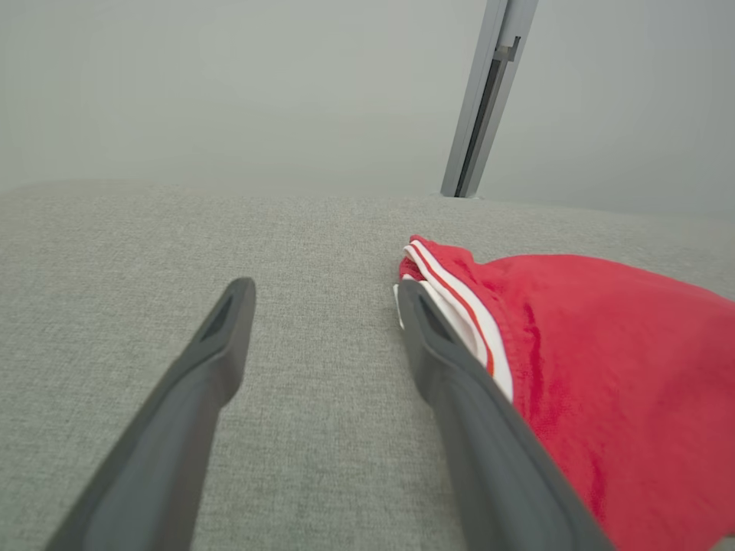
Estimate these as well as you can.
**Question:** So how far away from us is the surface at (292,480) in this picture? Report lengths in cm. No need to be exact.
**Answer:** Approximately 15 centimeters.

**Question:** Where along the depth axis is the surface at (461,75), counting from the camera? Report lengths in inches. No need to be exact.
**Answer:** Approximately 24 inches.

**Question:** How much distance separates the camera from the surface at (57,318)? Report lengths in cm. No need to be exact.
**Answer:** Approximately 20 centimeters.

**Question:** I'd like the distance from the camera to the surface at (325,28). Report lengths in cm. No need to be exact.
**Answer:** Approximately 54 centimeters.

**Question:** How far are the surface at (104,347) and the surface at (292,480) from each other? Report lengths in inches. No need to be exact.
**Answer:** Approximately 5 inches.

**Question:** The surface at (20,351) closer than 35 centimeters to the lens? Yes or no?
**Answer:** Yes.

